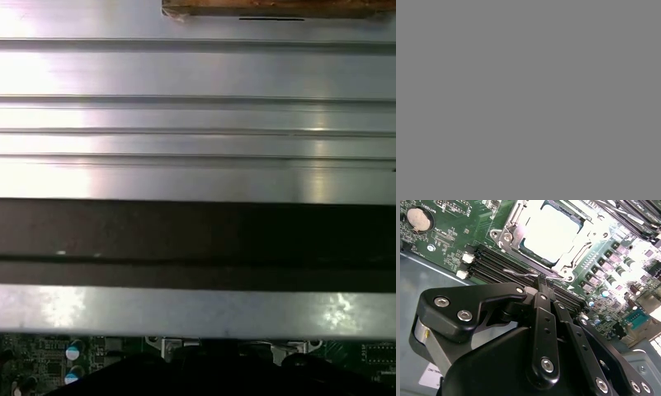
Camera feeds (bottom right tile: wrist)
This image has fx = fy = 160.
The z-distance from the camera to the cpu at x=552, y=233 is 0.151 m.
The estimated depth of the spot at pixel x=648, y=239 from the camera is 0.148 m.
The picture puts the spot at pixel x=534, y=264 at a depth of 0.175 m.
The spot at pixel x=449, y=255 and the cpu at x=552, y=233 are 0.111 m apart.
